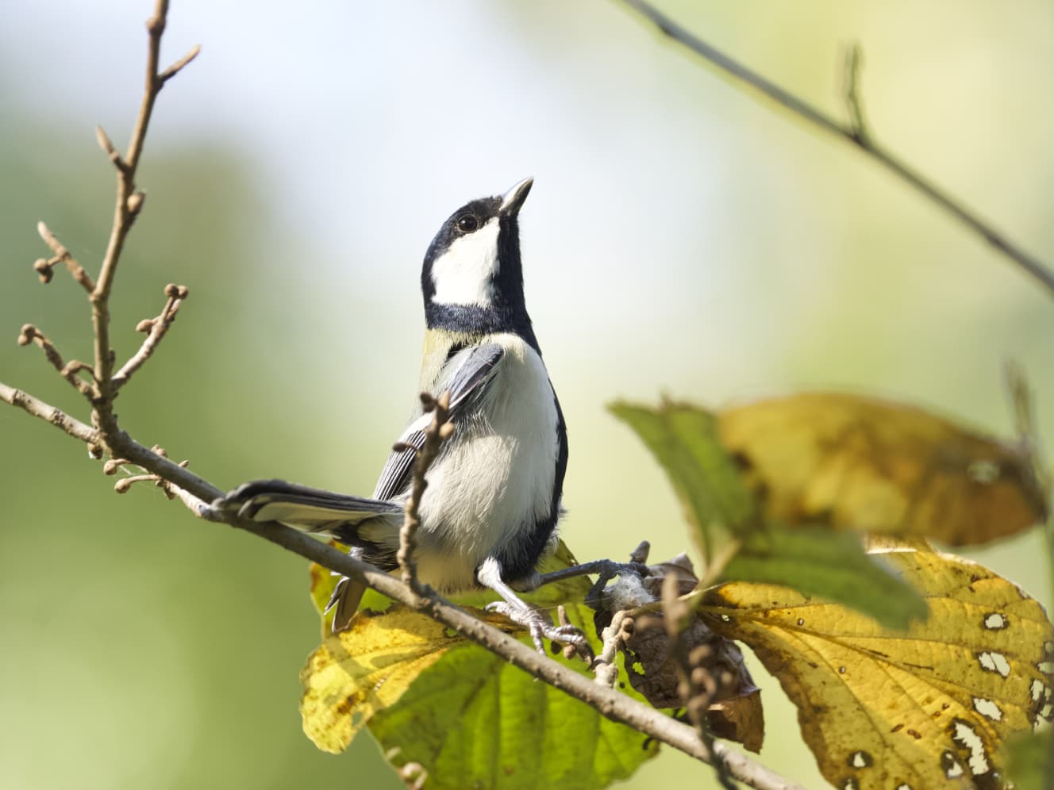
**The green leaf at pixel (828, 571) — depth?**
37.3 cm

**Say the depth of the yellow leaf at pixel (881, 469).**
33.5 cm

